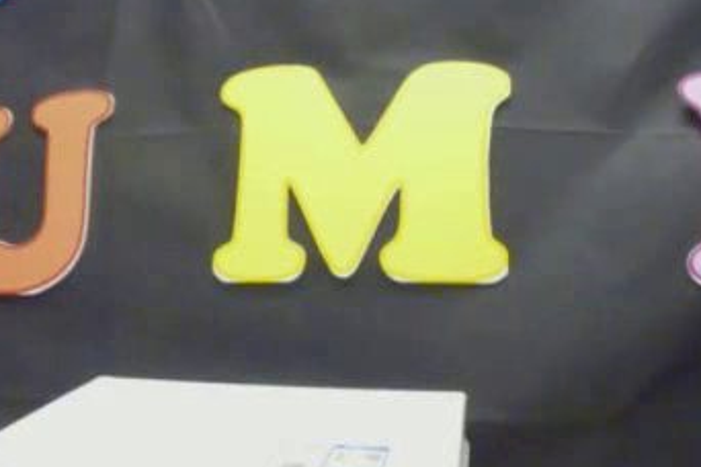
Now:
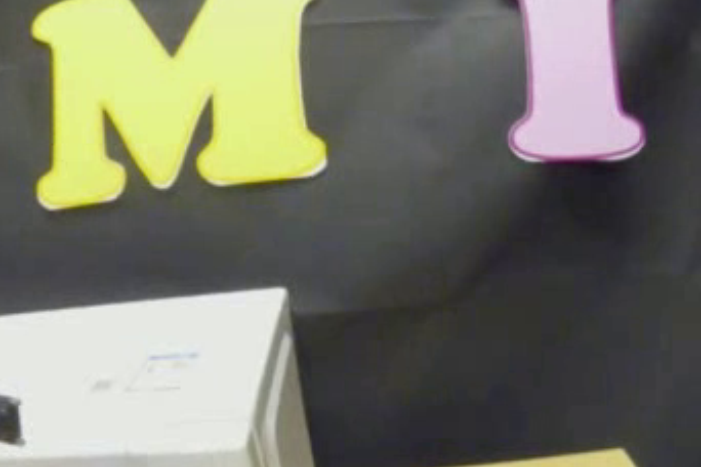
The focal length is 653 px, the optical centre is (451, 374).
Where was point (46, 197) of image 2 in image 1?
[221, 268]
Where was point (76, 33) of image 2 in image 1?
[266, 105]
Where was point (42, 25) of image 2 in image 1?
[231, 91]
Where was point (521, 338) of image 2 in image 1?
[680, 458]
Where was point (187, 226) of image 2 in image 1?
[361, 315]
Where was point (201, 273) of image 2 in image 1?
[374, 365]
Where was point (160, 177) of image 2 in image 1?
[341, 265]
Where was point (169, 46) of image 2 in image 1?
[360, 132]
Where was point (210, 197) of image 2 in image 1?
[388, 292]
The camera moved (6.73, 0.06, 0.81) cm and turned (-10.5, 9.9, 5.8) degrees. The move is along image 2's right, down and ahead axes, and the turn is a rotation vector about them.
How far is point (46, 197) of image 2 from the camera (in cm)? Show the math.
In image 1: (221, 268)
Lens distortion: too large to triangulate
Depth by eye ≈ 66.6 cm
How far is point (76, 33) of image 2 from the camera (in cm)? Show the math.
In image 1: (266, 105)
Lens distortion: too large to triangulate
Depth by eye ≈ 58.7 cm
